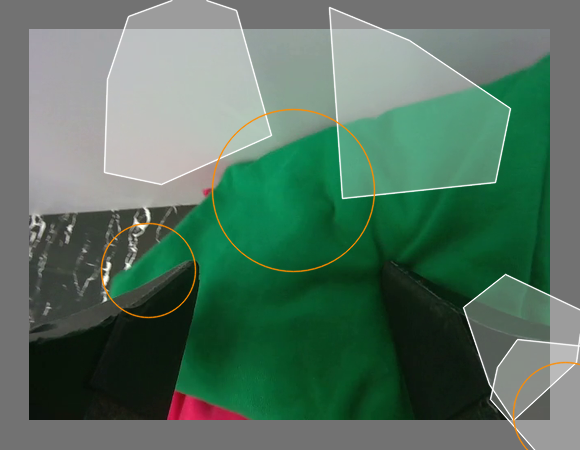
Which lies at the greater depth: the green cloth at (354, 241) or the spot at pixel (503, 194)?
That's the green cloth at (354, 241).
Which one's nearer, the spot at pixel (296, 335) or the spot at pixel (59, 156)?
The spot at pixel (296, 335) is closest.
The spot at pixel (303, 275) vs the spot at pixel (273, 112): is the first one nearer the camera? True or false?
true
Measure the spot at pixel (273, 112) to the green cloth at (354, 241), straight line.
I'd say 9.3cm.
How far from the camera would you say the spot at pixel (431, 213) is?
It's 13.7cm away.
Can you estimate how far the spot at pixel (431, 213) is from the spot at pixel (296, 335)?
Around 7.9cm, point to point.
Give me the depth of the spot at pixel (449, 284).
Approximately 12.3cm.
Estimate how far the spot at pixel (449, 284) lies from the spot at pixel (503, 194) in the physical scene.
I'd say 4.4cm.
